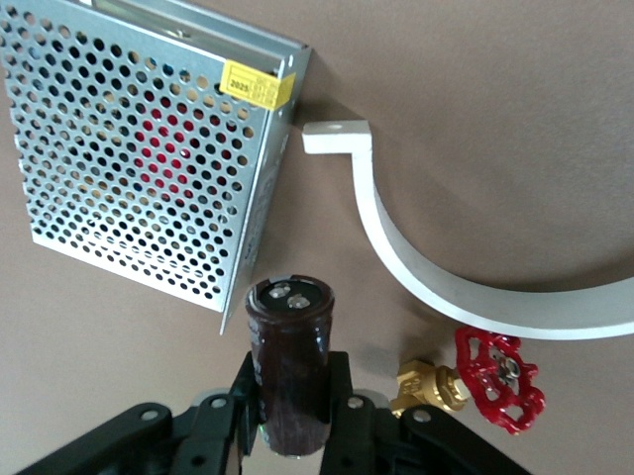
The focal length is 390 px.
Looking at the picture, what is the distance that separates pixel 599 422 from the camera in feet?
0.709

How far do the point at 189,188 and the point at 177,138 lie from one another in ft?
0.062

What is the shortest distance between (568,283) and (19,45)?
23.9cm

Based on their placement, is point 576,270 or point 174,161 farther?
point 576,270

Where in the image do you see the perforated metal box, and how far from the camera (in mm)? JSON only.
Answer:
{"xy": [140, 148], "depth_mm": 141}

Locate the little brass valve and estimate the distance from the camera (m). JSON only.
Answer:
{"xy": [477, 377], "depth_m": 0.165}

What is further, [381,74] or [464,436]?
[381,74]

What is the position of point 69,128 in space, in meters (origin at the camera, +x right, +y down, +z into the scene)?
(-0.093, -0.042, 0.142)

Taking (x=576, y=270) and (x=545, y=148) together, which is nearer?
(x=545, y=148)

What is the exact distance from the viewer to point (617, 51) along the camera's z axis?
12.8cm

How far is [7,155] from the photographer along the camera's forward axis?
0.203 metres

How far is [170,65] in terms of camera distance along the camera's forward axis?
12.2cm

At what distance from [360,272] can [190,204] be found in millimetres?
90

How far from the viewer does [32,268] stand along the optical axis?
0.247m

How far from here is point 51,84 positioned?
134 millimetres

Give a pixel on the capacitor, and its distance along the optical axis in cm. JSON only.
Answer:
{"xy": [289, 361], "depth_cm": 12.0}

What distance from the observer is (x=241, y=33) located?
13.9 cm

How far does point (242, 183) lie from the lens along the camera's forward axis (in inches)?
5.48

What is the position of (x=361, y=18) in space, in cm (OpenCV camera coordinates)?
(1.5, -8.1, 13.8)

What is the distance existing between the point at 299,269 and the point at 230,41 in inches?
4.42
